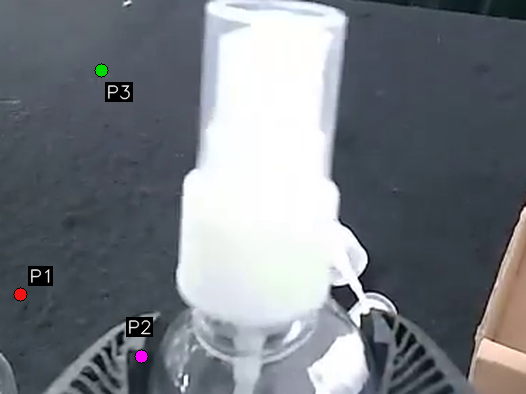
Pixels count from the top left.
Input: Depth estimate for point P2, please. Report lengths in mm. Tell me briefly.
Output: 114 millimeters.
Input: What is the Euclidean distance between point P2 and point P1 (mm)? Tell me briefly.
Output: ~192 millimeters
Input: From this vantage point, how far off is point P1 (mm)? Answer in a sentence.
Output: That's 285 millimeters.
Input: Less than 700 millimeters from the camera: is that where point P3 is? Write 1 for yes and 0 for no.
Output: 1
